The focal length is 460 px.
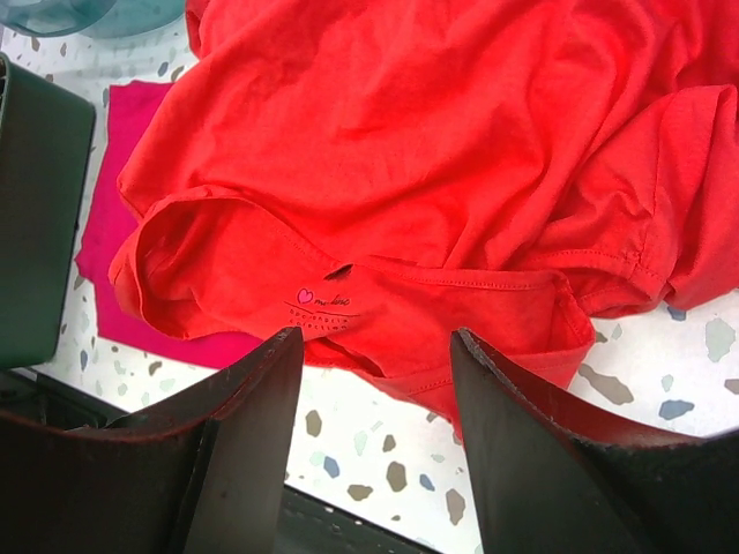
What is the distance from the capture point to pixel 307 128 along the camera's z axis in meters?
0.31

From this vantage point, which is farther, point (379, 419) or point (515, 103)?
point (379, 419)

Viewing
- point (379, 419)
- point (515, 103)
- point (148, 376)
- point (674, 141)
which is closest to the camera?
point (674, 141)

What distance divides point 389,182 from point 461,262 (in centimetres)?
7.3

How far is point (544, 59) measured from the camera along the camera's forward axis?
0.24 metres

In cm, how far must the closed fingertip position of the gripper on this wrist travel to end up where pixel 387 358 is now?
10.6

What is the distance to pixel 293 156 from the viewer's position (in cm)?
31.7

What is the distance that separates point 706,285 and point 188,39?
454mm

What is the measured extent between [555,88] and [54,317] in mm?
509

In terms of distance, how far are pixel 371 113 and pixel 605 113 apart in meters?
0.14

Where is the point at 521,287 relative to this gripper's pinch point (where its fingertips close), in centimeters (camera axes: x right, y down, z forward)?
(7.5, -1.6, 8.5)

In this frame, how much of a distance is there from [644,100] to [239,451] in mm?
233

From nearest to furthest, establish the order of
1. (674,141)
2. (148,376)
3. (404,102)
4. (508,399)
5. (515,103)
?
(508,399), (674,141), (515,103), (404,102), (148,376)

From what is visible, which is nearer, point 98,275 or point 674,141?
point 674,141

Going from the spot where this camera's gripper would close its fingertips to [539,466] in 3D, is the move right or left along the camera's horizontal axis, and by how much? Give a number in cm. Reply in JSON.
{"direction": "right", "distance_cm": 2.6}

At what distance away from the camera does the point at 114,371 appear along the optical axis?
0.43 meters

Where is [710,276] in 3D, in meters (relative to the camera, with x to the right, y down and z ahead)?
(0.147, -0.003, 0.199)

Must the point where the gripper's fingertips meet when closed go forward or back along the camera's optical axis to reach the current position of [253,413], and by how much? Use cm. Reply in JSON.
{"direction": "back", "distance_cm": 5.7}

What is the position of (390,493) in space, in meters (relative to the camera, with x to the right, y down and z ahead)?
(0.008, 0.136, 0.294)

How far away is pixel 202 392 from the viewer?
8.9 cm

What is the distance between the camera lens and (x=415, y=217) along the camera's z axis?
28.7 cm

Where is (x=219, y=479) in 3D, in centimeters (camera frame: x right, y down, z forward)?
(-2.6, 3.2, 7.4)

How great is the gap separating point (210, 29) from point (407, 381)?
0.29 m

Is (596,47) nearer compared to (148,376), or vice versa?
(596,47)

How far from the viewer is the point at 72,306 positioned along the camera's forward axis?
47.1 centimetres

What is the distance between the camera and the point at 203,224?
332 millimetres

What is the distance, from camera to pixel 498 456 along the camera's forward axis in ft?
0.30
